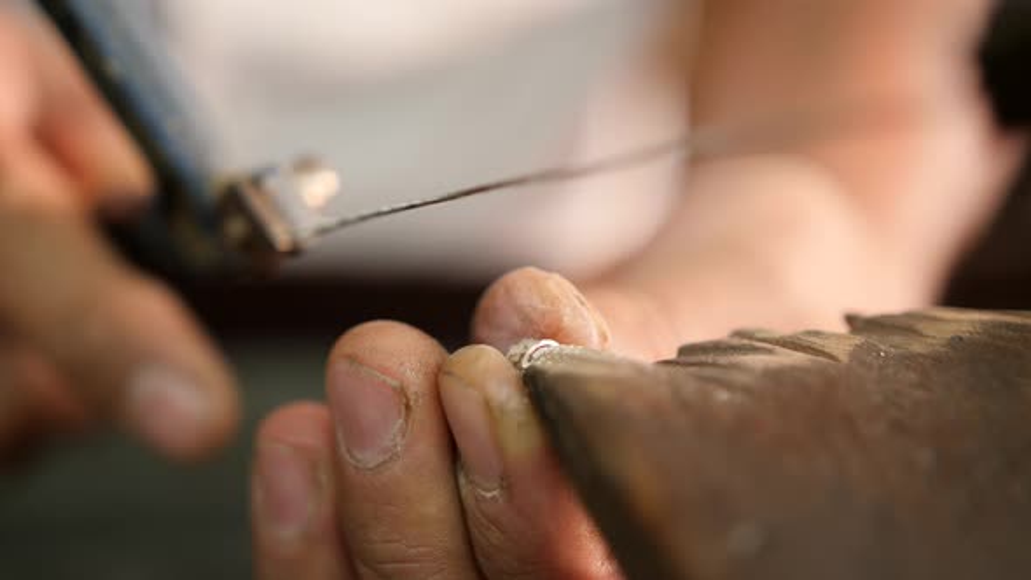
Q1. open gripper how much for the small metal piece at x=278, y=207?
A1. 0.4 in

